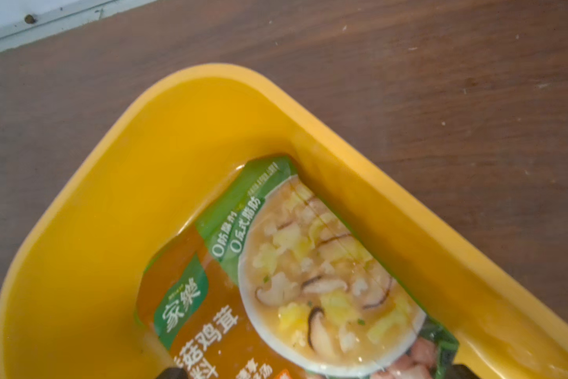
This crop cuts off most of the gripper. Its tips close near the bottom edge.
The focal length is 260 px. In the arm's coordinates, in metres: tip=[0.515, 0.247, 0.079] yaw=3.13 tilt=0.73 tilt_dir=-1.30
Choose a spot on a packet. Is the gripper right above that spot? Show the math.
Packet: pixel (309, 350)
Going straight down, the gripper lands at: (318, 352)
Gap right in the picture: about -0.004 m
Gap up in the picture: about 0.000 m
Picture right, in the arm's axes = (cos(yaw), sin(yaw)) = (cos(3.13), sin(3.13)) = (-1.000, 0.012)
Picture up, in the arm's axes = (-sin(yaw), cos(yaw)) = (-0.012, -1.000)
Move = gap right * picture right + gap up * picture up = -0.004 * (-1.000, 0.012) + 0.000 * (-0.012, -1.000) = (0.004, 0.000) m
New position = tip + move = (0.515, 0.247) + (0.004, 0.000) = (0.519, 0.247) m
Distance to move = sqrt(0.004^2 + 0.000^2) = 0.004 m
Lined up (within 0.02 m)? 0.004 < 0.02, so yes
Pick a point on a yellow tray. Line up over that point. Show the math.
Yellow tray: pixel (76, 357)
Going straight down, the gripper lands at: (318, 352)
Gap right in the picture: about -0.122 m
Gap up in the picture: about -0.006 m
Picture right, in the arm's axes = (cos(yaw), sin(yaw)) = (cos(3.13), sin(3.13)) = (-1.000, 0.012)
Picture up, in the arm's axes = (-sin(yaw), cos(yaw)) = (-0.012, -1.000)
Move = gap right * picture right + gap up * picture up = -0.122 * (-1.000, 0.012) + (-0.006) * (-0.012, -1.000) = (0.122, 0.005) m
New position = tip + move = (0.515, 0.247) + (0.122, 0.005) = (0.637, 0.252) m
Distance to move = sqrt(0.122^2 + 0.005^2) = 0.122 m
Already lined up (within 0.02 m)? 0.122 >= 0.02, so no
